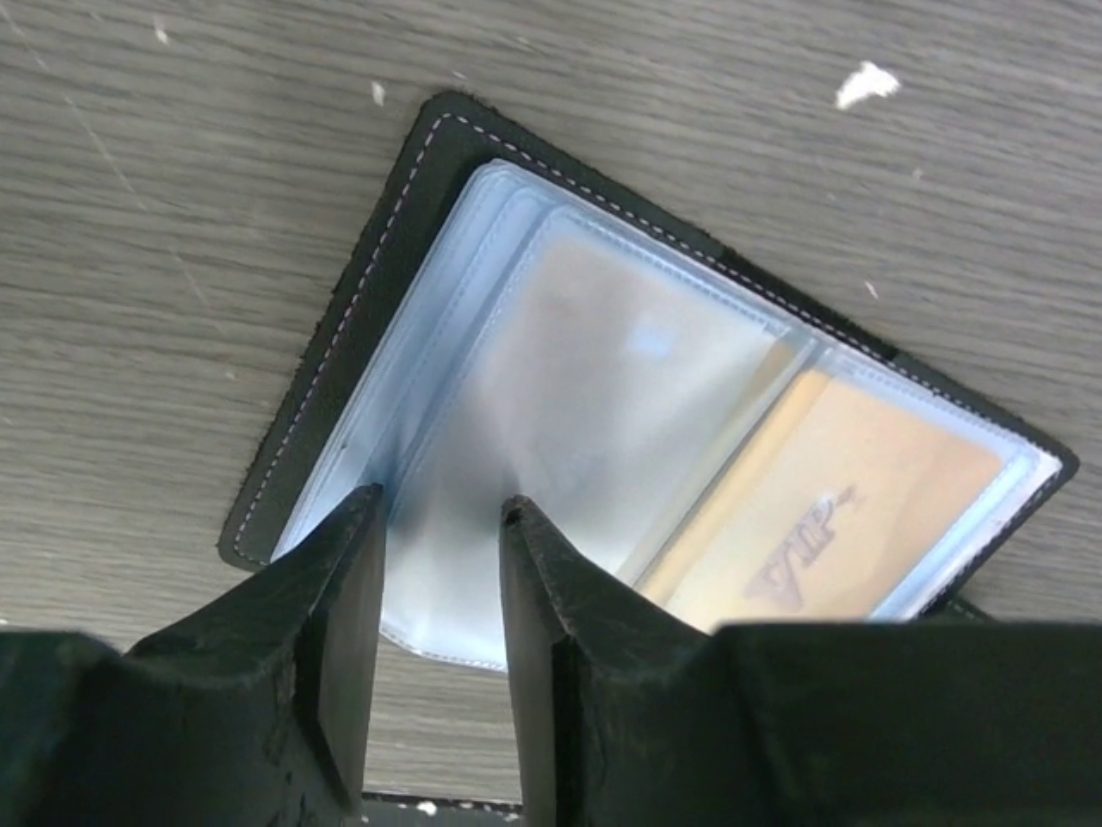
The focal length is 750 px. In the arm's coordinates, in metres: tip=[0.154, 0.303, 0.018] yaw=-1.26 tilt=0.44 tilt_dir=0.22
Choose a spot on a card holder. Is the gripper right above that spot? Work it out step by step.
Card holder: at (563, 357)
Going straight down, the gripper lands at: (439, 497)
Gap right in the image ~ 0.024 m
Gap up in the image ~ 0.030 m
Image right, in the arm's axes = (cos(yaw), sin(yaw)) = (cos(-1.26), sin(-1.26)) = (0.306, -0.952)
Image up, in the arm's axes = (-sin(yaw), cos(yaw)) = (0.952, 0.306)
Move = gap right * image right + gap up * image up = 0.024 * (0.306, -0.952) + 0.030 * (0.952, 0.306) = (0.036, -0.014) m
Goal = tip + move = (0.154, 0.303) + (0.036, -0.014) = (0.190, 0.289) m
Length of the move = sqrt(0.036**2 + (-0.014)**2) = 0.039 m
Lined up (within 0.02 m)? 0.039 >= 0.02, so no
